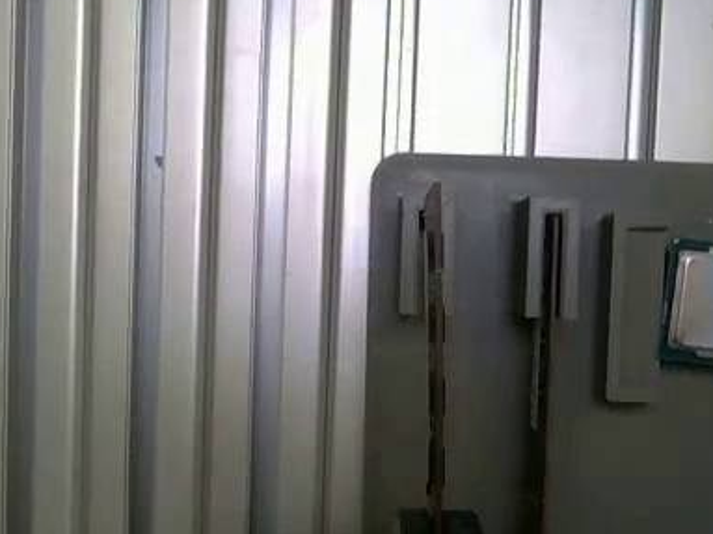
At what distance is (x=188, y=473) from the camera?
0.777ft

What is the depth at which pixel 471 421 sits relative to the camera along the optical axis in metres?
0.230

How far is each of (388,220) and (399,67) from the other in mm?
49

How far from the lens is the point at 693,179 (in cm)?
22.9

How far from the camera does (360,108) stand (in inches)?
9.33

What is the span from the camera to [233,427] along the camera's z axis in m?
0.236

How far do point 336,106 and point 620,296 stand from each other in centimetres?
10.6

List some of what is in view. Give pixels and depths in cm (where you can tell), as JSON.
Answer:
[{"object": "grey holder plate", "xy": [678, 484], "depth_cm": 22.8}, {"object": "ram", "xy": [432, 339]}]

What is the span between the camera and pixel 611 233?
22.2 centimetres

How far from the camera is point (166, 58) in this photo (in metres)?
0.239

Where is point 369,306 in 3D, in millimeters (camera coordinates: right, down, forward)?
(4, 13, 233)

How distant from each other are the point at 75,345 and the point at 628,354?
0.174 m

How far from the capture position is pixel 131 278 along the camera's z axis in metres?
0.238

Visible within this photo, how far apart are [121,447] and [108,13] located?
0.138 m

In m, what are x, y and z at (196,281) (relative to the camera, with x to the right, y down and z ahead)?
(-0.051, 0.005, 0.237)
